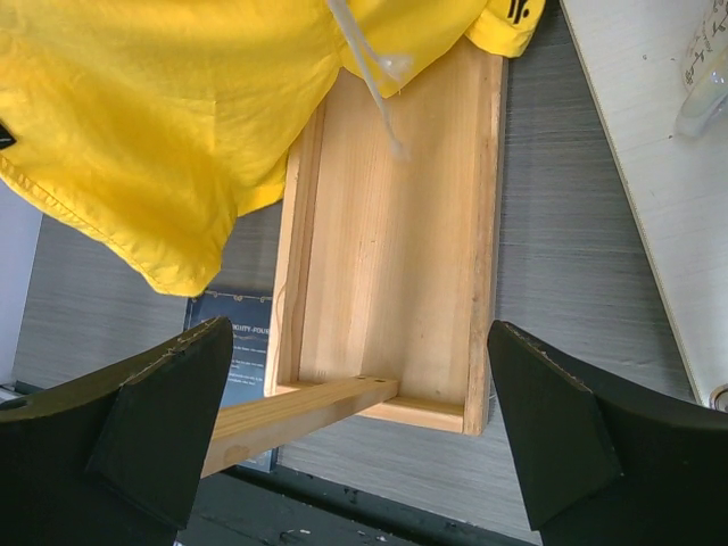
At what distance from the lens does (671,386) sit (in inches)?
15.51

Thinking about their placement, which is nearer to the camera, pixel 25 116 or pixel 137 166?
pixel 25 116

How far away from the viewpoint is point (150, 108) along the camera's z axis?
0.34 m

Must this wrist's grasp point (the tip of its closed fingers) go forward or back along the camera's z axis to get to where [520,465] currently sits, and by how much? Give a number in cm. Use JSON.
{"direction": "back", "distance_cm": 3.1}

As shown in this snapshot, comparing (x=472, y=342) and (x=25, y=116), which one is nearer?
(x=25, y=116)

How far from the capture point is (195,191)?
45.3 centimetres

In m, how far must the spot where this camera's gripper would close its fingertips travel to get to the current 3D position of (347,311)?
0.37

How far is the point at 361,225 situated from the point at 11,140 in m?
0.33

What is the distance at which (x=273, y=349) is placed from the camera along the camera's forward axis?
1.630 ft

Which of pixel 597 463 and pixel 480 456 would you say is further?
pixel 480 456

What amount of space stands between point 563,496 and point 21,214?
0.93 metres

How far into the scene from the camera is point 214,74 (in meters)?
0.33

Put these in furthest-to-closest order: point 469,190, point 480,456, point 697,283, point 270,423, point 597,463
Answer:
point 469,190, point 480,456, point 697,283, point 270,423, point 597,463

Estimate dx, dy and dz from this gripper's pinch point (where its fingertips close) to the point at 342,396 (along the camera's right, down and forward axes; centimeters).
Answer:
(-1.6, 8.6, 22.5)

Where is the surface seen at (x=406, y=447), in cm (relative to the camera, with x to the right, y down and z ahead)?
(4.4, 18.8, 47.7)

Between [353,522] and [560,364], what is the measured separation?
0.47 m

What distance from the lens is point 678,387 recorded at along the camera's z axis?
39.2 centimetres

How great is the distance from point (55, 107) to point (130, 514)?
0.32m

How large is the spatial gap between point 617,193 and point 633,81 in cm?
10.2

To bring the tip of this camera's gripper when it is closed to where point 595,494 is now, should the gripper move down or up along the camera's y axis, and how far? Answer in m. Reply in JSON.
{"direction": "down", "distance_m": 0.022}

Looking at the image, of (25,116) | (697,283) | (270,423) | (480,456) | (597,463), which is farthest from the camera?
(480,456)

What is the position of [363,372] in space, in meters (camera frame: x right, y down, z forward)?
(-0.003, 0.113, 0.502)

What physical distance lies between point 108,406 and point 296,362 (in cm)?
45.3

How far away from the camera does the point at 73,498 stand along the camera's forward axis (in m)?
0.07

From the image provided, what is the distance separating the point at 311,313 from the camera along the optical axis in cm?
53.5

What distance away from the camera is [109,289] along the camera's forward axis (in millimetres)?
681

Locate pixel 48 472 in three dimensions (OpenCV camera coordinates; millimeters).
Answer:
(-46, 29, 64)
